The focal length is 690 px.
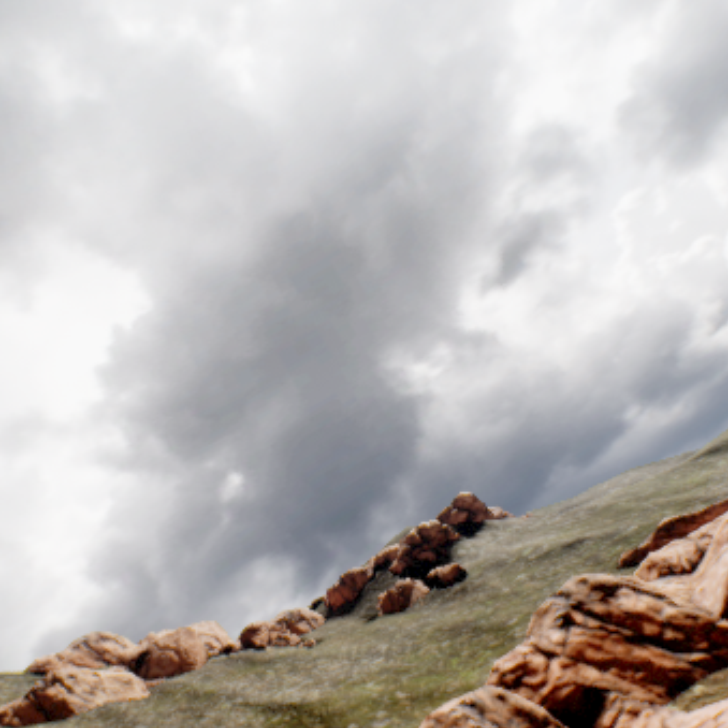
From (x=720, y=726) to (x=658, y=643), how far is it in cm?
1123

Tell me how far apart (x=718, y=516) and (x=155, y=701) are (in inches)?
2518

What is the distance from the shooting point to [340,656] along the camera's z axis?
260 ft

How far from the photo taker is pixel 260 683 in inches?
2935

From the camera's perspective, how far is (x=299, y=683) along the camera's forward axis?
235 ft

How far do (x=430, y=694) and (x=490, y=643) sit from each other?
397 inches

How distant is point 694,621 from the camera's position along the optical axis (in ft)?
152

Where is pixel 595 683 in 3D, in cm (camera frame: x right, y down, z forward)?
(1418, 1991, 4351)

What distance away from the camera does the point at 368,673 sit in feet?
228

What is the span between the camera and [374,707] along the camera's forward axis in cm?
5894

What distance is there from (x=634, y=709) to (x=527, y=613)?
30614mm

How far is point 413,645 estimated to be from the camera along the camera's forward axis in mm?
74689

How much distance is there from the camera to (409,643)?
75.9 m

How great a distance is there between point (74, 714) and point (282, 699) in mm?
28422

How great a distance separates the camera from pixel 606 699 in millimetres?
42621

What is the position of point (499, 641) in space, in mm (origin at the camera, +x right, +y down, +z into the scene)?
(12481, 26241, 65680)

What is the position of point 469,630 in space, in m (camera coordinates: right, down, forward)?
(10.68, 27.91, 72.49)

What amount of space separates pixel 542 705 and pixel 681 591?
676 inches
